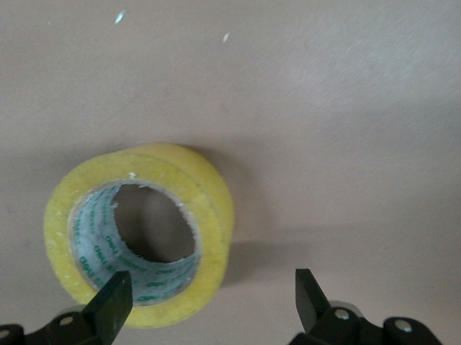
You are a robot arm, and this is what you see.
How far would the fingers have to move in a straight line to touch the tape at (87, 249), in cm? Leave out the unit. 7.6
